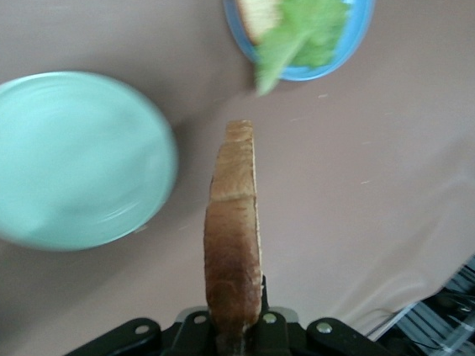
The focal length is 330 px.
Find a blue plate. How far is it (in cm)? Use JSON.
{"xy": [85, 152], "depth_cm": 36.4}
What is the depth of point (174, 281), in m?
0.49
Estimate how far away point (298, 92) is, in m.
0.46
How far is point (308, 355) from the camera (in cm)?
10.5
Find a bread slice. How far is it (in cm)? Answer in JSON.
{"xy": [232, 258], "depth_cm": 11.1}
